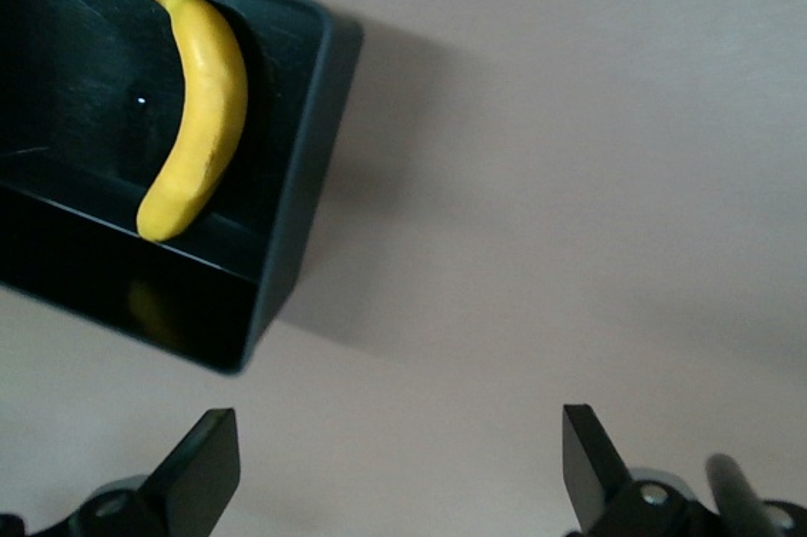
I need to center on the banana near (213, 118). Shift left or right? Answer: In the photo, the banana near (213, 118) is found to the left of the gripper.
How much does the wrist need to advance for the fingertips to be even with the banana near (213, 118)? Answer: To be level with the banana near (213, 118), the gripper must still advance 21.9 cm.
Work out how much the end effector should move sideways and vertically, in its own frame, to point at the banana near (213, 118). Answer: In the gripper's own frame, pointing the fingers straight at the banana near (213, 118) calls for a shift of 13.7 cm left and 9.9 cm up.
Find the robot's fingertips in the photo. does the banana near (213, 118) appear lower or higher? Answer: The banana near (213, 118) is higher in the photo.
